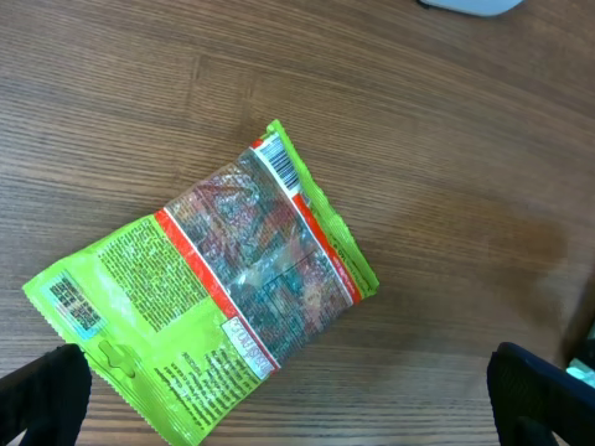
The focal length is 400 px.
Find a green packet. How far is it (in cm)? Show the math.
Pixel: (195, 297)
Opposite edges: (156, 213), (264, 380)
Size in the image = √((264 - 156)² + (380 - 213)²) = 199 px
Physical size ≈ 12.6 cm
Depth = focal length × physical size / size in the image = 400 × 12.6 / 199 = 25.3 cm
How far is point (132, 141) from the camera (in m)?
0.25
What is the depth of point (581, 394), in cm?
6.8
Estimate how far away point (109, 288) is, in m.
0.23
